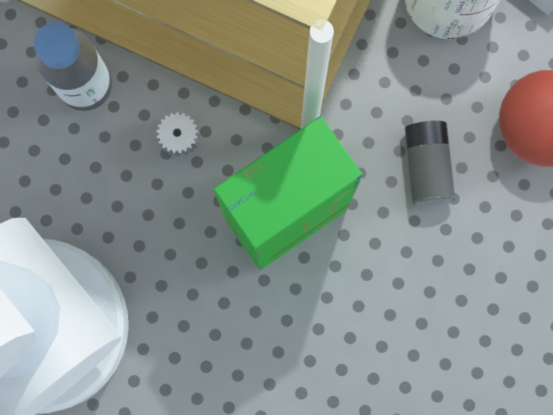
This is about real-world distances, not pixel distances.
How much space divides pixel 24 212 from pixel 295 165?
0.916ft

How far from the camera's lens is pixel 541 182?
90.1cm

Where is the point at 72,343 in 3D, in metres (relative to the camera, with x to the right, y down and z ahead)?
(-0.134, 0.090, 0.749)

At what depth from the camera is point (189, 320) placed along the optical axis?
88.8 cm

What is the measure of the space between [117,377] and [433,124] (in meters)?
0.31

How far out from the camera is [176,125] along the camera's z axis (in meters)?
0.89

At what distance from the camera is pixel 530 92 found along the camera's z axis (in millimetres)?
847

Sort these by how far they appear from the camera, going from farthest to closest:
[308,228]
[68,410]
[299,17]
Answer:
[68,410]
[308,228]
[299,17]

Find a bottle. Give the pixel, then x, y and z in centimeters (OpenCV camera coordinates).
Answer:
[72,67], at (-14.5, -10.0, 80.9)

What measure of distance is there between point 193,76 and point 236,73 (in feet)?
0.11

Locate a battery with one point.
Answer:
(429, 162)

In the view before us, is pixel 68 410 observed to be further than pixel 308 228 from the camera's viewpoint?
Yes

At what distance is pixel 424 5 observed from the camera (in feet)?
2.83

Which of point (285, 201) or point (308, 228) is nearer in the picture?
point (285, 201)

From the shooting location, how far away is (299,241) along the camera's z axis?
2.876ft

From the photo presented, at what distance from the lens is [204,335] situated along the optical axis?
2.908ft

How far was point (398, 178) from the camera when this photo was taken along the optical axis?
2.959 ft

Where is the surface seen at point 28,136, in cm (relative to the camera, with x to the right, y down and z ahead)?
(-19.7, -5.7, 90.7)

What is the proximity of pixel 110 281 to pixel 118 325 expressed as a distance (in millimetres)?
34
